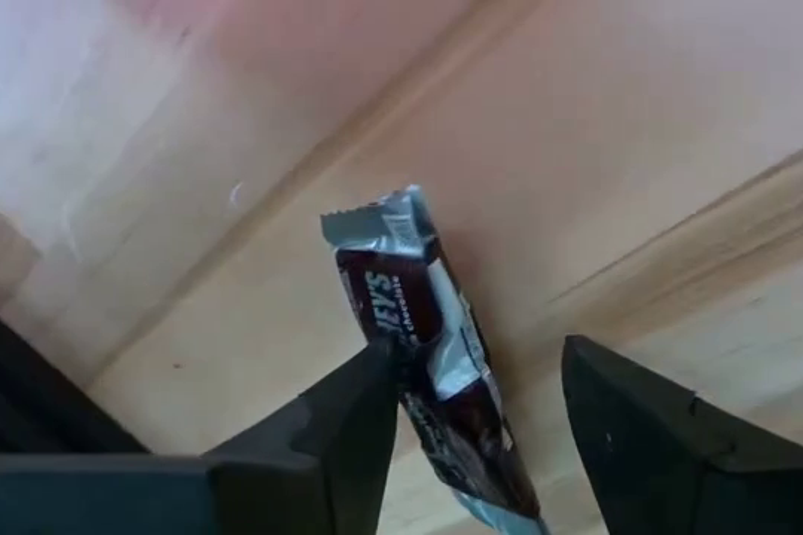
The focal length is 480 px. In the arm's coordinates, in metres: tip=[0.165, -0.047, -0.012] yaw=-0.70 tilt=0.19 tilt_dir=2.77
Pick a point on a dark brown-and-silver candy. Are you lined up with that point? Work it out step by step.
Dark brown-and-silver candy: pixel (434, 342)
Spot straight below the gripper: (483, 355)
Gap right in the picture ≈ -0.008 m
Gap up in the picture ≈ 0.010 m
Picture right, in the arm's axes = (cos(yaw), sin(yaw)) = (cos(-0.70), sin(-0.70)) = (0.765, -0.644)
Picture up, in the arm's axes = (-sin(yaw), cos(yaw)) = (0.644, 0.765)
Move = gap right × picture right + gap up × picture up = -0.008 × (0.765, -0.644) + 0.010 × (0.644, 0.765) = (0.000, 0.013) m
Goal = tip + move = (0.165, -0.047) + (0.000, 0.013) = (0.165, -0.034) m
Distance to move = √(0.000² + 0.013²) = 0.013 m
Lined up (within 0.02 m)? 0.013 < 0.02, so yes
